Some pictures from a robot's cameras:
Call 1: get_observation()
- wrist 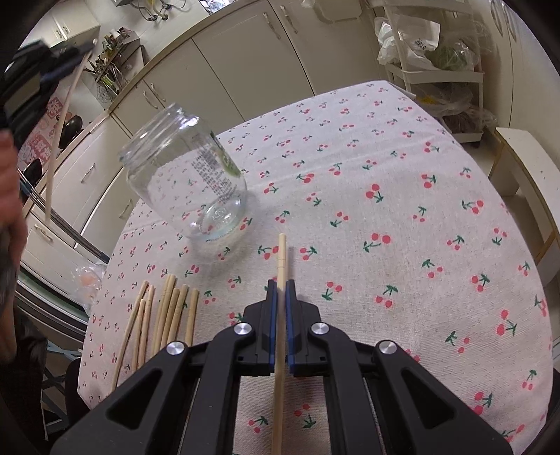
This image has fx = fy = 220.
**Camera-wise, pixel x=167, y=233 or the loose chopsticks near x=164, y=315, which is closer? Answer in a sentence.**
That would be the loose chopsticks near x=164, y=315.

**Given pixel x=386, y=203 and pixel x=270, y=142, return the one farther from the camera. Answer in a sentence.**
Pixel x=270, y=142 sits farther back.

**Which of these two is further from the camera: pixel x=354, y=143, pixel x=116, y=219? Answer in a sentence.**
Pixel x=116, y=219, it's more distant.

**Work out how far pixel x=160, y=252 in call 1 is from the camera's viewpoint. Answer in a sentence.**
I'd estimate 231 mm.

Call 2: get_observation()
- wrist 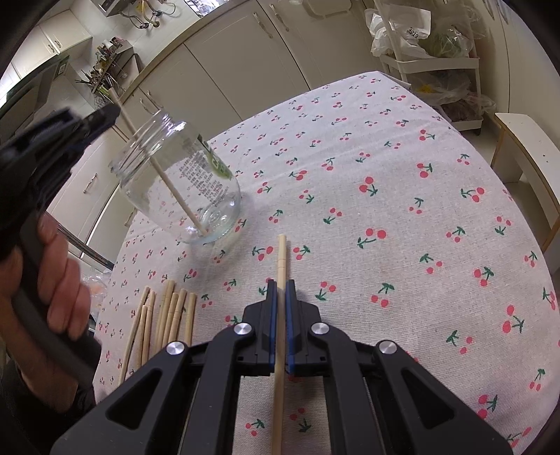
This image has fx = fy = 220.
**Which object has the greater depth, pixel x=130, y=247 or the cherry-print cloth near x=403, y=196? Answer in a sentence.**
Pixel x=130, y=247 is the more distant one.

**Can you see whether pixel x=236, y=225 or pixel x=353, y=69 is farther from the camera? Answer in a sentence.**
I'd go with pixel x=353, y=69.

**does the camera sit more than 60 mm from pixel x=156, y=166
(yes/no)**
Yes.

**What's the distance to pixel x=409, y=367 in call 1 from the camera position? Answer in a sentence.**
Its depth is about 49 mm.

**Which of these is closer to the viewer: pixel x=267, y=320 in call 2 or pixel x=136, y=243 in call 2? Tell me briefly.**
Should be pixel x=267, y=320 in call 2.

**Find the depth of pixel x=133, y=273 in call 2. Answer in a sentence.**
It's roughly 249 mm from the lens.

